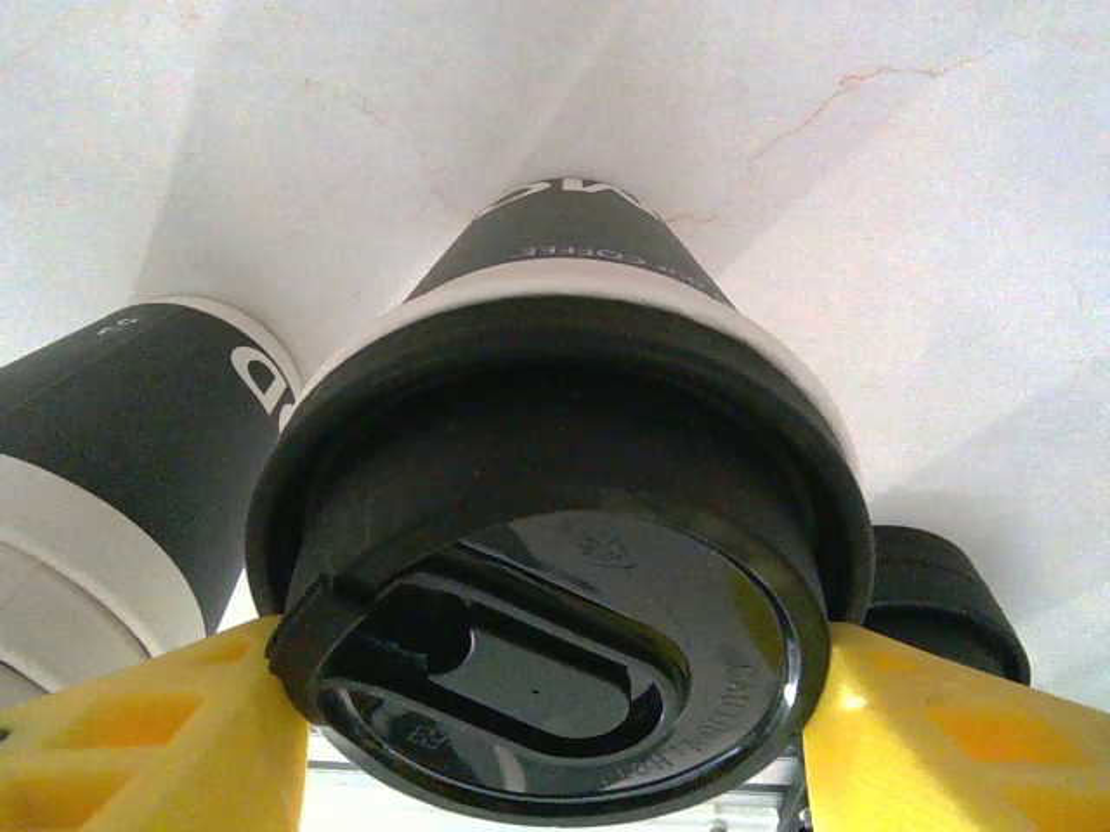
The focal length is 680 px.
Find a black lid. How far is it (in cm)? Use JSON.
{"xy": [555, 588], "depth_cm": 8.1}
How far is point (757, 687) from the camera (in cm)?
8.8
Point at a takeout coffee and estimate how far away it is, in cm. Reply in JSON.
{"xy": [573, 347], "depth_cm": 7.7}
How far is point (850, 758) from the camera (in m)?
0.079
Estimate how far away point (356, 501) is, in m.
0.080
